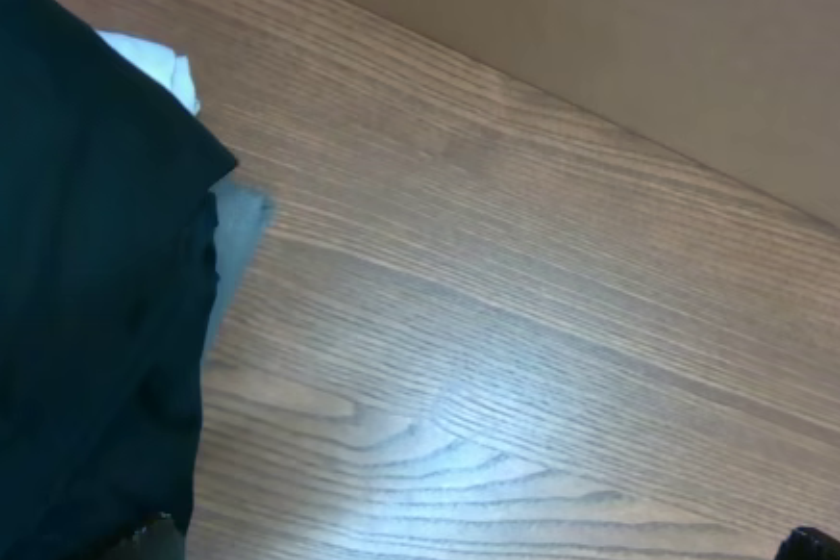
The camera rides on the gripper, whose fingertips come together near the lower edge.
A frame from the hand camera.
Operator: What is the projected distance from the fingertips to the cloth @ <43, 172> along the approach direction (inches)? Roughly is fine.
Robot: Around 6 inches forward.
Operator: What planar nudge makes the fingers point straight at the cloth @ <43, 172> (inches)? Roughly is fine.
Robot: Needs 6 inches left and 1 inch up to point at the cloth @ <43, 172>.
